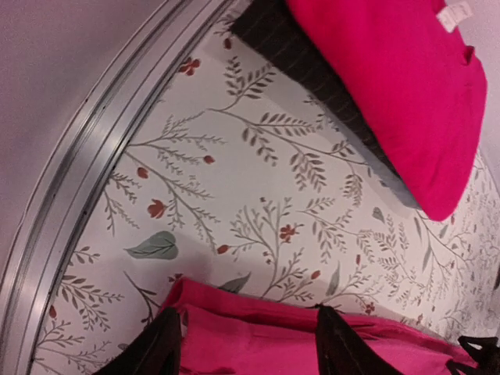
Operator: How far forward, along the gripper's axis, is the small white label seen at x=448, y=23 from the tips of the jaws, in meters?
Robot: Looks like 0.167 meters.
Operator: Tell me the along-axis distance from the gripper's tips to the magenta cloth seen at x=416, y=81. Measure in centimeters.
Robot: Close to 10.8 centimeters.
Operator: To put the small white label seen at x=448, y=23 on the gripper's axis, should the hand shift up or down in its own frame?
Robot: You'd move up.
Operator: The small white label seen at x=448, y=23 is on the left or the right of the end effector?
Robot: Looks like right.
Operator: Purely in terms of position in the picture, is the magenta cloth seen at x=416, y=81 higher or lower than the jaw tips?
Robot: The magenta cloth seen at x=416, y=81 is higher in the picture.
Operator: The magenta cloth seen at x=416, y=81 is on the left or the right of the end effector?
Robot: Looks like right.
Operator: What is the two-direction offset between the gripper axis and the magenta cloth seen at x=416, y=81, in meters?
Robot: Shift 0.119 meters right and 0.087 meters up.
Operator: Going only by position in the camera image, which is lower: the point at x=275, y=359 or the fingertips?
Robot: In the camera image, the point at x=275, y=359 appears lower than the fingertips.
